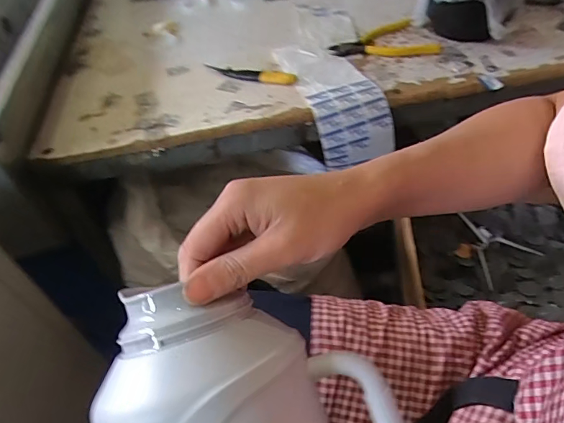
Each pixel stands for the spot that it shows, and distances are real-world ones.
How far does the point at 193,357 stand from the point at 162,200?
0.597 meters

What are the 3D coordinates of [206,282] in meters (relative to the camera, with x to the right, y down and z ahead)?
(-0.043, 0.040, 0.239)

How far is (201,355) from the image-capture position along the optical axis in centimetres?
22.1

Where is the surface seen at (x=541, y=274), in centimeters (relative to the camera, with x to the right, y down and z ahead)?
(44.1, 10.7, 71.7)

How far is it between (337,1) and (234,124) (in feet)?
1.611

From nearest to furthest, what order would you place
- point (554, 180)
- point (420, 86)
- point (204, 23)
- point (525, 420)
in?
point (525, 420), point (554, 180), point (420, 86), point (204, 23)

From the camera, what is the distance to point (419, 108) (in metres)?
0.625

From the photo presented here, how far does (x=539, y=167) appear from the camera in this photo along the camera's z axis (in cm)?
34.2

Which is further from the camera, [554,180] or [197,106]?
[197,106]

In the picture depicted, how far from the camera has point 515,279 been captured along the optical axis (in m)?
0.711

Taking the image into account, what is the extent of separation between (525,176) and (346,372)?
0.722ft

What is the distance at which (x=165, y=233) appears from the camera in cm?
67.1

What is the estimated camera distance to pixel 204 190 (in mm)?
804

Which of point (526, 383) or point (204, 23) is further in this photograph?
point (204, 23)

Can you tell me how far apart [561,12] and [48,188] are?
88.4cm

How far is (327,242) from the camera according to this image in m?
0.252

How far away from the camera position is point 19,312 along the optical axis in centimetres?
57.2

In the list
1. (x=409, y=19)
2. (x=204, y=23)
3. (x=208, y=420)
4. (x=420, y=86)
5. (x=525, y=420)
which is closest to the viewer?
(x=208, y=420)

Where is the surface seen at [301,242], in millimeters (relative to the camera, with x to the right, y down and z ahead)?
(11, 18, 246)

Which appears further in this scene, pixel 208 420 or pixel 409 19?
pixel 409 19

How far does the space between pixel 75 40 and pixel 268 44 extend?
37.6cm

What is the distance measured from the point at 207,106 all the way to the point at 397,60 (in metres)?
0.313

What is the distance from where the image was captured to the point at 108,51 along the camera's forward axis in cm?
80.7
